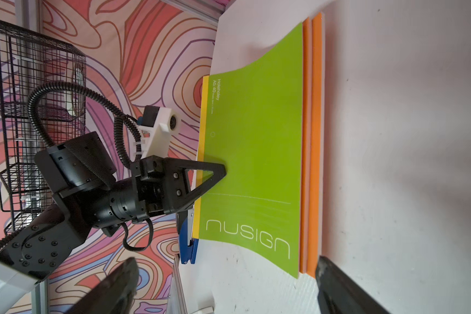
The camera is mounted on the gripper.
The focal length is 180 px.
With respect to the gripper tips, the lateral displacement of the green cover at (250, 208) is 2.3 centimetres to the right.
